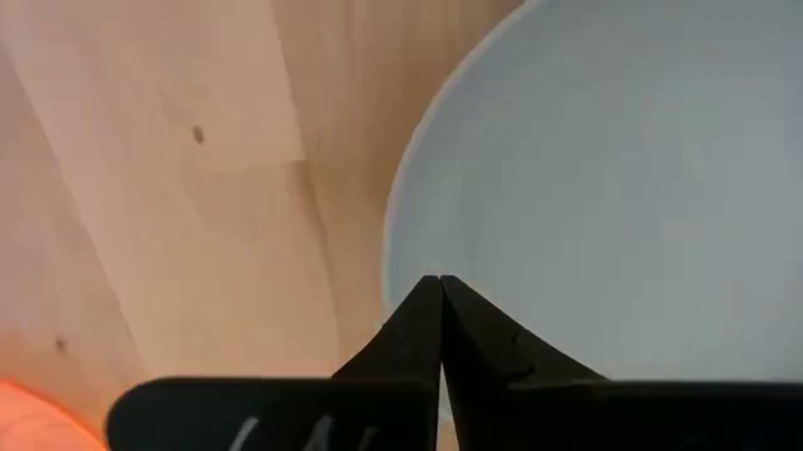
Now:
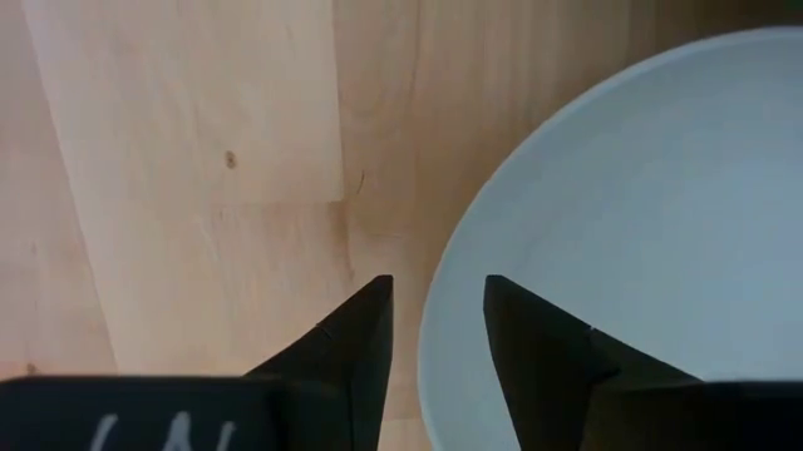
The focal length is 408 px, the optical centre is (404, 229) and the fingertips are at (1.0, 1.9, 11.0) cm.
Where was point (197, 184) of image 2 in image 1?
[172, 160]
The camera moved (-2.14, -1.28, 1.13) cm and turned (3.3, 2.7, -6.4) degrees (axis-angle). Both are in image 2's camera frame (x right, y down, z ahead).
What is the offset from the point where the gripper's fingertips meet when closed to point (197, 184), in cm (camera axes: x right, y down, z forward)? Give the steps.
Match in image 1: (172, 160)
Lens distortion: small
With the camera's turn undone = (172, 160) rotated by (-3.3, -2.7, 6.4) degrees = (156, 155)
Disparity in x = 156 - 197 = -41 px
Pixels from centre = 156 - 404 = -248 px
Depth = (focal length · move right - pixels from centre · move ahead) / disparity = (408 · (-2.14) - (-248) · 1.13) / (-41) = (-873.12 - (-280.24)) / (-41) = -592.88 / (-41) = 14.5 cm
Right of the camera = (x - centre x) · depth / focal length = (197 - 404) · 14.5 / 408 = -7.4 cm
Down from the camera = (y - centre y) · depth / focal length = (184 - 229) · 14.5 / 408 = -1.6 cm
Offset = (right, down, depth) - fingertips = (-7.4, -1.6, 14.5) - (1.0, 1.9, 11.0) = (-8.4, -3.5, 3.5) cm
Between the fingers? no
